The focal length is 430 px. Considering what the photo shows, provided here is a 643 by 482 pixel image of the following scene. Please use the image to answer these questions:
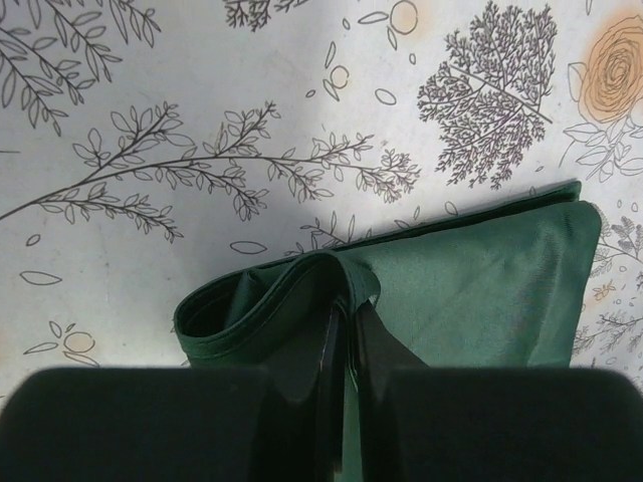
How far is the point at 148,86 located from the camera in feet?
0.36

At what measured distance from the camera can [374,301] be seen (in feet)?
0.50

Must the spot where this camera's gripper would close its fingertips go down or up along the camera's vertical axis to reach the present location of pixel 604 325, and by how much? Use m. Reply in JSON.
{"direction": "down", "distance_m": 0.029}

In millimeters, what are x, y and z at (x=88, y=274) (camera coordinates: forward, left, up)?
(125, 65, -10)

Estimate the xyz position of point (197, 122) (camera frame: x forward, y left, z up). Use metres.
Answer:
(0.118, 0.033, 0.032)

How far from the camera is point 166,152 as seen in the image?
0.390ft

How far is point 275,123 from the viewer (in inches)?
4.92

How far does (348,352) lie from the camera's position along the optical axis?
104 mm

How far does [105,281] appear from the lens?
128 mm

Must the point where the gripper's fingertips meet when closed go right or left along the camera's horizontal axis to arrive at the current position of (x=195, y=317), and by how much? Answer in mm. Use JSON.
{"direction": "left", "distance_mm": 48}

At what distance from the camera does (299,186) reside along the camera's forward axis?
136 mm

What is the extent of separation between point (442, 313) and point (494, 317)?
28 millimetres

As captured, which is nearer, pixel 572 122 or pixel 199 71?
pixel 199 71

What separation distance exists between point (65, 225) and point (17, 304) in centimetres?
2.7

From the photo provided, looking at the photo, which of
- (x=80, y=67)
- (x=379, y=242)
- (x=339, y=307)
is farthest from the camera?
(x=379, y=242)

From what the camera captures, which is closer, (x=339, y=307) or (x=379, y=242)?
(x=339, y=307)

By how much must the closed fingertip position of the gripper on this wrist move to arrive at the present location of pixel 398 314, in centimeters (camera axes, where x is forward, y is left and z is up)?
(1.8, -2.1, -0.8)

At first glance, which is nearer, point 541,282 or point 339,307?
point 339,307

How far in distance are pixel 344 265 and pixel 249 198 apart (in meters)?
0.04

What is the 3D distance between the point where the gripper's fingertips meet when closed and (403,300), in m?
0.03

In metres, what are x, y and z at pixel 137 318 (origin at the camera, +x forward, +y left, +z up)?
(0.136, 0.056, -0.024)

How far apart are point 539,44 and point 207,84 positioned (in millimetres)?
112

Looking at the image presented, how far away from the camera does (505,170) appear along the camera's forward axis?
16.2 centimetres

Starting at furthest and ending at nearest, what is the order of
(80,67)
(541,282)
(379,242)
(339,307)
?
(541,282) > (379,242) > (339,307) > (80,67)

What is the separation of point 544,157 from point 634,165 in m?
0.06

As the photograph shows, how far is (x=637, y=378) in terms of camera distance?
0.28m

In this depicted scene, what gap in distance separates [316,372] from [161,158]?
73 millimetres
